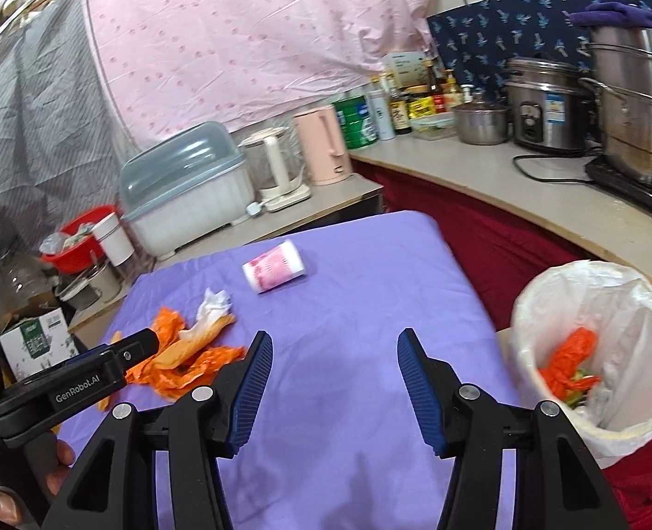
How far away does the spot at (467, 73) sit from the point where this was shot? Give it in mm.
904
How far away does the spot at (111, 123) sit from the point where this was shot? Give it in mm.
662
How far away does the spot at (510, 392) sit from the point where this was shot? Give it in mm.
220
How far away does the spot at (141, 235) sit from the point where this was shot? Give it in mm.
691
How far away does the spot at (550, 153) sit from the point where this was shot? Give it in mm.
537
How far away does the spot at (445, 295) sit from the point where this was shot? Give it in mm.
349
